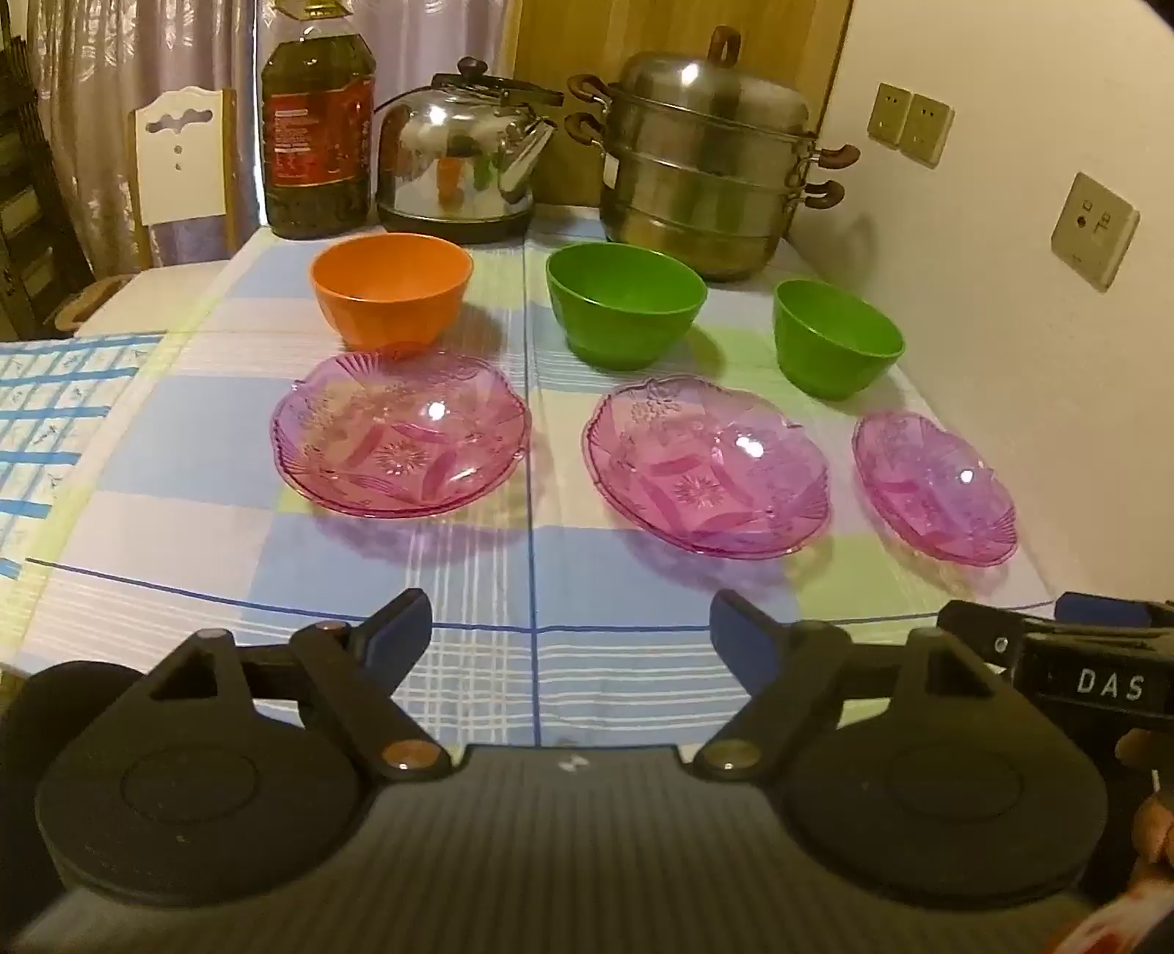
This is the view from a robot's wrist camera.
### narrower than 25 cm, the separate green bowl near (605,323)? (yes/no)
Yes

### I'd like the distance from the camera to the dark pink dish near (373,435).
40.1 cm

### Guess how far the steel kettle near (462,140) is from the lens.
57.7 cm

